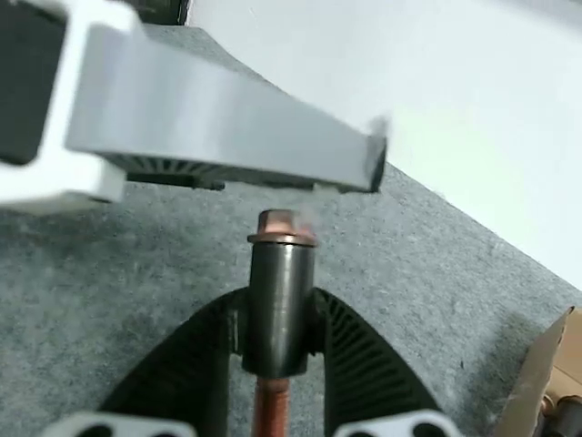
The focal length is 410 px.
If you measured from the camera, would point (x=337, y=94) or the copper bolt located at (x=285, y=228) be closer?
the copper bolt located at (x=285, y=228)
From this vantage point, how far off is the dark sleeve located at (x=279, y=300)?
0.116 meters
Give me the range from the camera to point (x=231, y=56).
0.634 meters
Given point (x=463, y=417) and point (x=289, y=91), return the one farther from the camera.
point (x=289, y=91)
